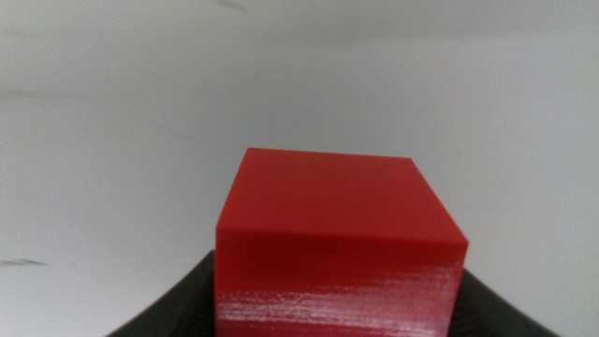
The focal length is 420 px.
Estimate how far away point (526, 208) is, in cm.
22.7
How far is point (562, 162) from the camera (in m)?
0.221
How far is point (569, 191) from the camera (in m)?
0.225
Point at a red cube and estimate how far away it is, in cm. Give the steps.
Pixel: (338, 233)
Edges: (216, 242), (466, 242)
Size in pixels = 466 - 216 = 250 px
Real size ≈ 4.9 cm
Distance = focal length * real size / size in pixels = 420 * 4.9 / 250 = 8.2 cm
